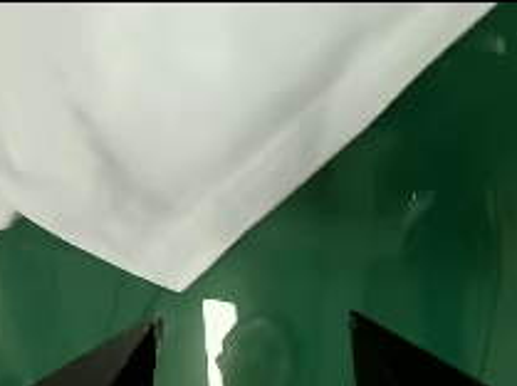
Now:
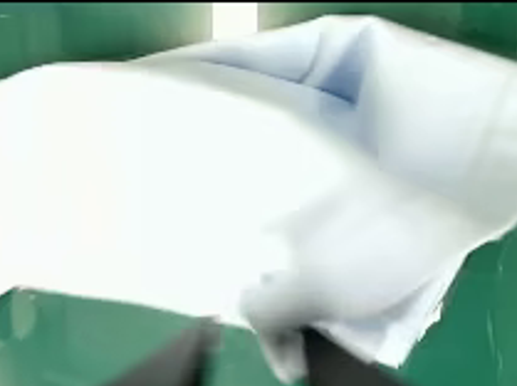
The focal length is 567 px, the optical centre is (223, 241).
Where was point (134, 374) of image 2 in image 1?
on the gripper
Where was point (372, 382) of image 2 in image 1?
on the gripper
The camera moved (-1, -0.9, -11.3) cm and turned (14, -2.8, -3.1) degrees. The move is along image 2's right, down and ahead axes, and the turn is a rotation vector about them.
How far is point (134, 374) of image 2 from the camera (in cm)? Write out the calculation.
Same point in image 1: it moves with the camera, so can't triangulate
Depth by eye ≈ 12.6 cm
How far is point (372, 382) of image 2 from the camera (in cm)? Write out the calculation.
Same point in image 1: it moves with the camera, so can't triangulate
Depth by eye ≈ 12.0 cm
